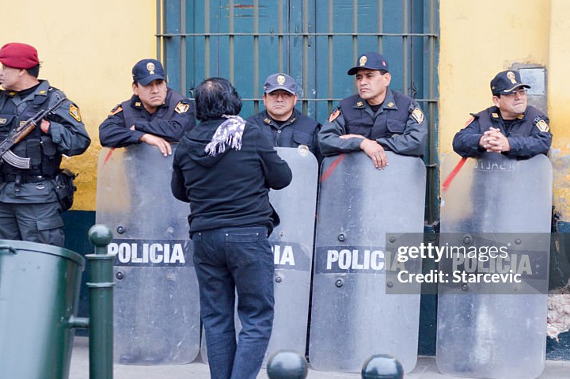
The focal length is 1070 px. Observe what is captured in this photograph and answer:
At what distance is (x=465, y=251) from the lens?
21.0 feet

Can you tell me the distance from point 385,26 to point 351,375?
2.29 metres

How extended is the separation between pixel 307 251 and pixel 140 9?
2049 millimetres

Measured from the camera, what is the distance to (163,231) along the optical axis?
21.8 feet

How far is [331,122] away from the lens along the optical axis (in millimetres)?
6498

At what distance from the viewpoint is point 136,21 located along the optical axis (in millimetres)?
7169

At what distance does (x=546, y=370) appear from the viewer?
645 centimetres

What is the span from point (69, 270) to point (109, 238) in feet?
0.58

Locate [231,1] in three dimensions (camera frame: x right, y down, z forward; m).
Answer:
(-0.36, -1.25, 7.15)

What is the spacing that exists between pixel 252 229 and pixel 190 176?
410mm

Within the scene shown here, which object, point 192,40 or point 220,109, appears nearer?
point 220,109

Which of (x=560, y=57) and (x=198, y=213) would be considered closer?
(x=198, y=213)

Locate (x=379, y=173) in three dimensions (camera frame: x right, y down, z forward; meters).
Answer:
(0.56, -0.09, 6.34)

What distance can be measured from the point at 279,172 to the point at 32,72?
85.2 inches

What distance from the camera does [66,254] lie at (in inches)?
148

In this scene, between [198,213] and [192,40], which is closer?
[198,213]

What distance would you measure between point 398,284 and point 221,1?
7.49 feet

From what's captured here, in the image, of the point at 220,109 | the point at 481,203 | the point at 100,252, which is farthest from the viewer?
the point at 481,203

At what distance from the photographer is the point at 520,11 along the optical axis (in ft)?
21.9

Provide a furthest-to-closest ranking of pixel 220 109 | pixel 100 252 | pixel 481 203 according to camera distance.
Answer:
pixel 481 203
pixel 220 109
pixel 100 252

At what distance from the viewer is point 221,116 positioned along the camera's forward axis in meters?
5.32

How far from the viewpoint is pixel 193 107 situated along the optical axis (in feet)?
22.0

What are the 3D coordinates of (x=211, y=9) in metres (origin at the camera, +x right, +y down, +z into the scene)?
(-0.49, -1.21, 7.22)
